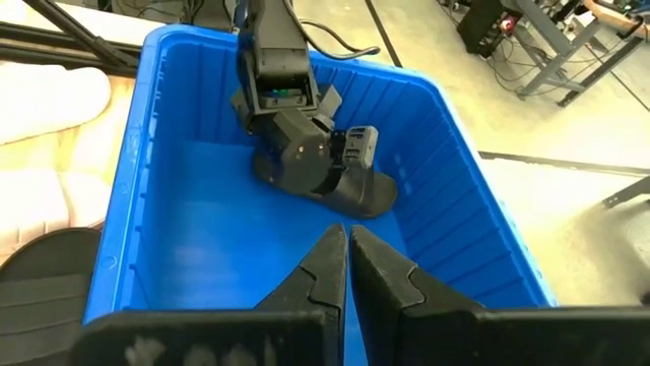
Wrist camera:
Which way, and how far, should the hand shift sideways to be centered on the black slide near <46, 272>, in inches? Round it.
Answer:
11 inches left
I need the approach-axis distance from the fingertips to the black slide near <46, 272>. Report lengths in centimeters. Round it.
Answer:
around 18 centimeters
